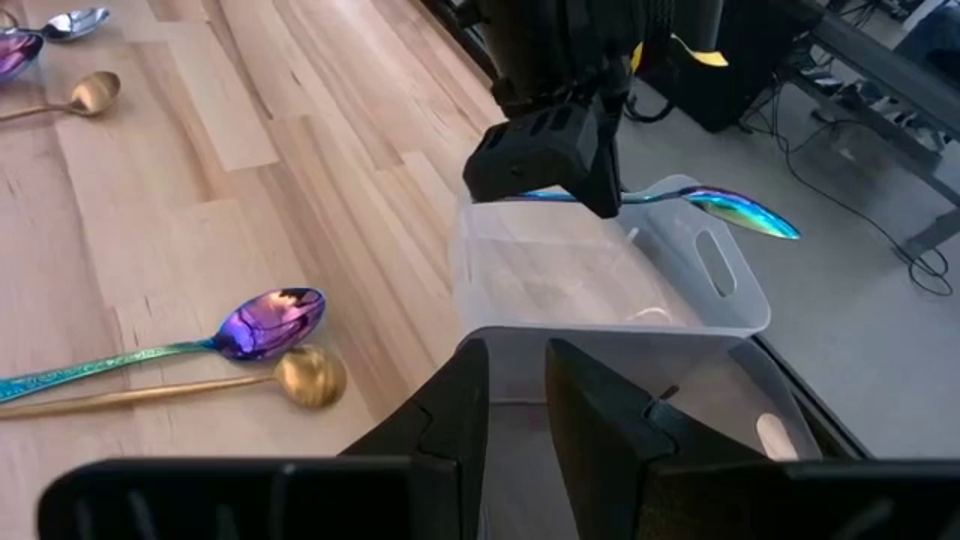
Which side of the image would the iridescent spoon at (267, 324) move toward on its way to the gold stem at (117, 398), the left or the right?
left

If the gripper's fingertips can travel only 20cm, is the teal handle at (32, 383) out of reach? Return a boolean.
true

